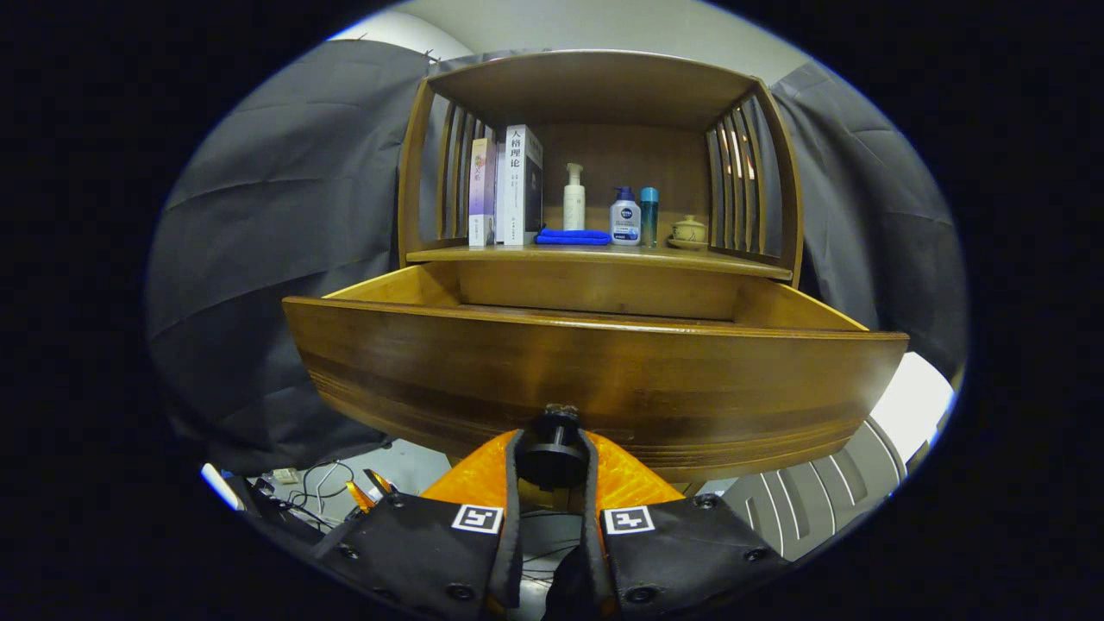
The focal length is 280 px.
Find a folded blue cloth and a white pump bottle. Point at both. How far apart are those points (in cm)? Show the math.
Folded blue cloth: at (573, 235), depth ≈ 48.7 cm
White pump bottle: at (573, 198), depth ≈ 51.4 cm
Difference in the image plane ≈ 10.2 cm
Depth difference = 51.4 − 48.7 = 2.7 cm
Distance = √(difference in the image plane² + depth difference²) = √(10.2² + 2.7²) = 10.6 cm
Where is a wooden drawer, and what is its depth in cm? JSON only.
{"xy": [594, 371], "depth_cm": 13.6}
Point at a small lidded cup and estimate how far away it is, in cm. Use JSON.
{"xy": [689, 229], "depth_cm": 50.0}
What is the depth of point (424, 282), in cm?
38.1
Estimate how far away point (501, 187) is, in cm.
46.3
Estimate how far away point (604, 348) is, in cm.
13.0
